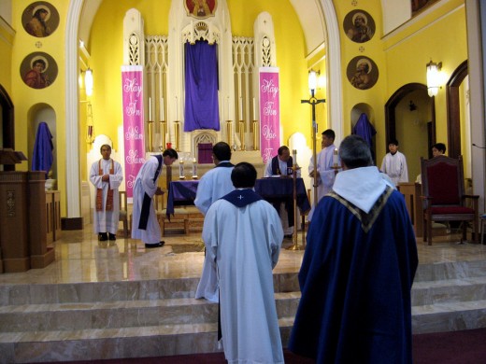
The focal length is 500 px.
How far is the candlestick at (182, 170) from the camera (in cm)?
830.5
